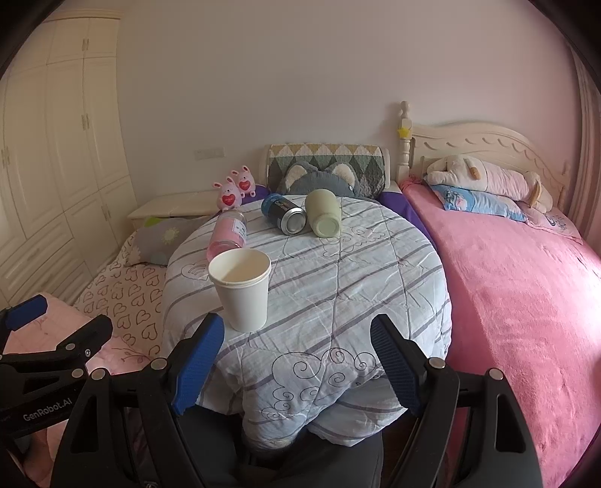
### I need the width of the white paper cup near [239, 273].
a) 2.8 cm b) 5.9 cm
b)

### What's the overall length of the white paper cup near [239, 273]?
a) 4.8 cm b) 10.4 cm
b)

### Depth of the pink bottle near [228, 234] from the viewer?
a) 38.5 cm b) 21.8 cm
a)

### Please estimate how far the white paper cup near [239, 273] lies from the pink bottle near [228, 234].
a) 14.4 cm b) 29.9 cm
a)

